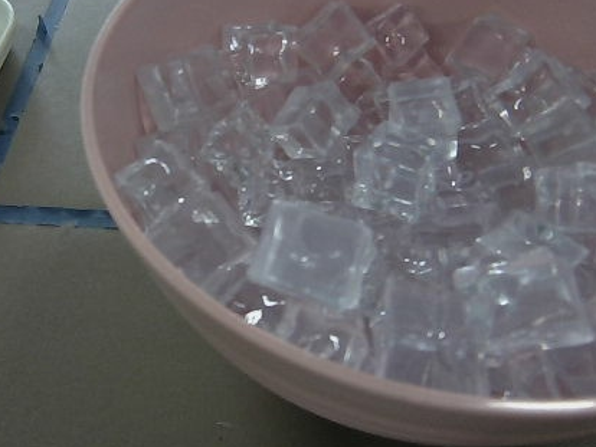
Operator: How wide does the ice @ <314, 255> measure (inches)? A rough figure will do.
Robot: 1 in
